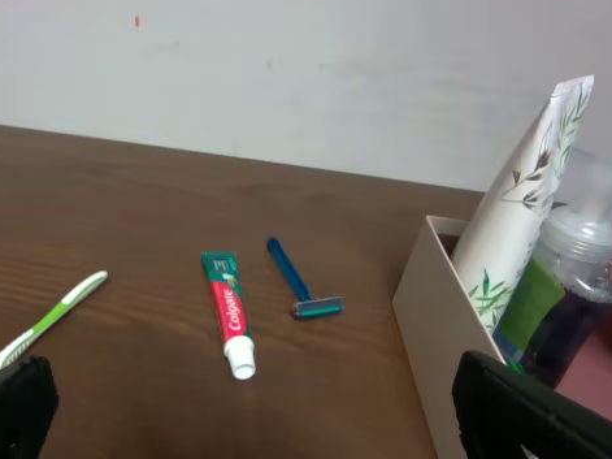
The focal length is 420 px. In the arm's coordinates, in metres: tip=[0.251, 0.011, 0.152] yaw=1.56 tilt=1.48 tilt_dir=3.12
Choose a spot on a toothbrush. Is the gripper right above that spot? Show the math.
Toothbrush: at (83, 291)
Going straight down, the gripper lands: below the image
Error right in the image: about -0.111 m
Error up in the image: about 0.198 m
Image right, in the arm's axes = (cos(yaw), sin(yaw)) = (cos(1.56), sin(1.56)) = (0.011, 1.000)
Image up, in the arm's axes = (-sin(yaw), cos(yaw)) = (-1.000, 0.011)
Move = error right * image right + error up * image up = -0.111 * (0.011, 1.000) + 0.198 * (-1.000, 0.011) = (-0.199, -0.109) m
Target = tip + move = (0.251, 0.011) + (-0.199, -0.109) = (0.052, -0.098) m
Distance to move = sqrt((-0.199)^2 + (-0.109)^2) = 0.227 m
Lined up (within 0.02 m)? 0.227 >= 0.02, so no
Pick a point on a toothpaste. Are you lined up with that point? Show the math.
Toothpaste: at (220, 262)
Going straight down, the gripper lands: below the image
Error right in the image: about -0.004 m
Error up in the image: about 0.249 m
Image right, in the arm's axes = (cos(yaw), sin(yaw)) = (cos(1.56), sin(1.56)) = (0.011, 1.000)
Image up, in the arm's axes = (-sin(yaw), cos(yaw)) = (-1.000, 0.011)
Move = error right * image right + error up * image up = -0.004 * (0.011, 1.000) + 0.249 * (-1.000, 0.011) = (-0.249, -0.001) m
Target = tip + move = (0.251, 0.011) + (-0.249, -0.001) = (0.002, 0.010) m
Distance to move = sqrt((-0.249)^2 + (-0.001)^2) = 0.249 m
Lined up (within 0.02 m)? 0.249 >= 0.02, so no
